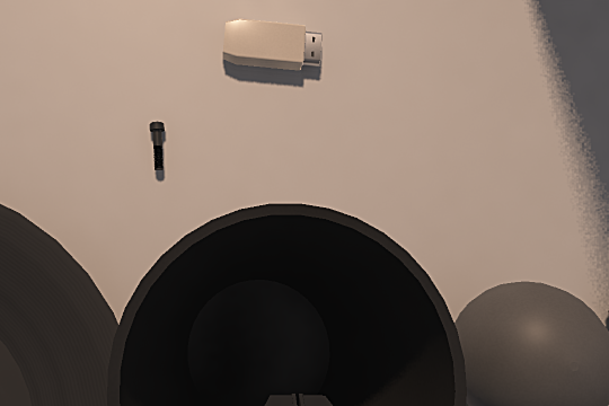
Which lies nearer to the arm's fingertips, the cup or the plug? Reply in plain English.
I'd say the cup.

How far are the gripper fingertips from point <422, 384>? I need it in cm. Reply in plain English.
Approximately 4.7 cm.

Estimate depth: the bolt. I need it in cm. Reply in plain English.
25.3 cm from the camera.

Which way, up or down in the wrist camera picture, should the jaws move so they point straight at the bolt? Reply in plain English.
Go up.

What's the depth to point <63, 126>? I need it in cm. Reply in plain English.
It's 25.7 cm away.

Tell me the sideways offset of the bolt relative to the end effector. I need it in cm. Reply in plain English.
5.1 cm to the left, approximately.

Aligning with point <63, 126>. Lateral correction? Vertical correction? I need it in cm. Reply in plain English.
The offset is 9.1 cm to the left and 5.8 cm up.

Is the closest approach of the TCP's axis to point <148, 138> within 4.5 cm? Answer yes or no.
no

